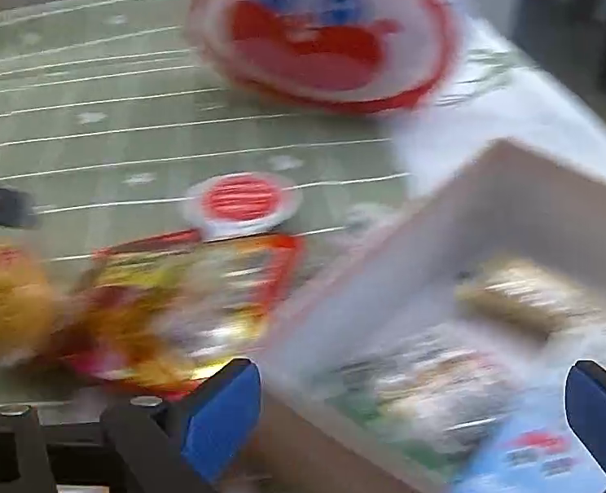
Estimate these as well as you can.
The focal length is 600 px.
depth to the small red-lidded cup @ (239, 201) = 35.2 cm
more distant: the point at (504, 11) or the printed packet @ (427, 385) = the point at (504, 11)
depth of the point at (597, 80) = 225.5 cm
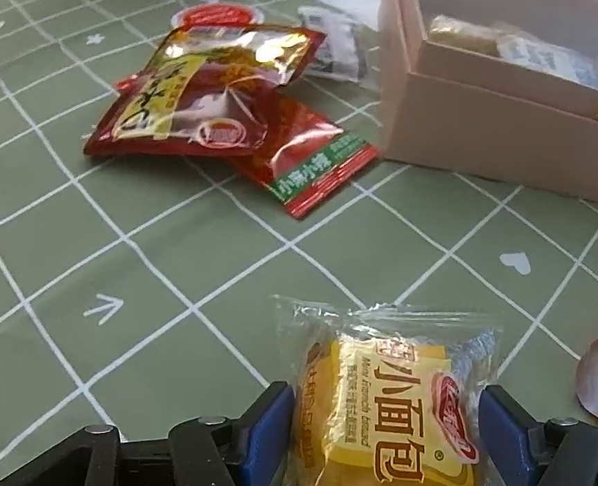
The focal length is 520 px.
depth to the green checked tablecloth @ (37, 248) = 19.8 cm
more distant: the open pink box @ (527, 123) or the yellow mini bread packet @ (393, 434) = the open pink box
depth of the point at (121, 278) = 19.3 cm
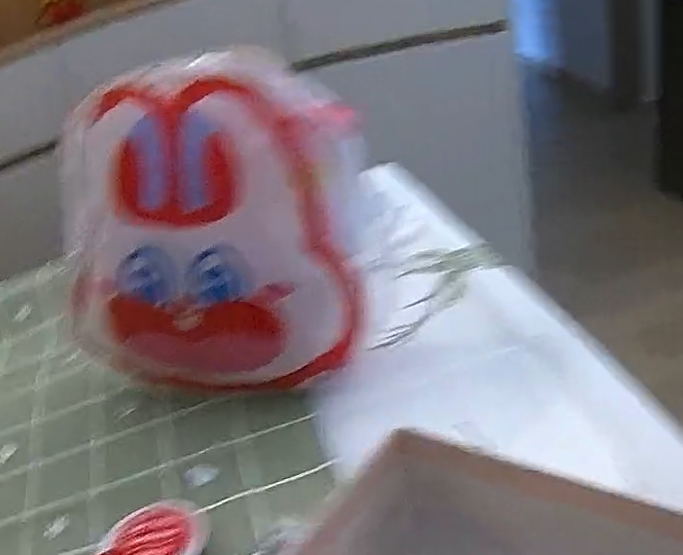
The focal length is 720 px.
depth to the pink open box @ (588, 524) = 26.7 cm
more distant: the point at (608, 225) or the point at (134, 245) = the point at (608, 225)
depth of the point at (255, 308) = 42.1 cm
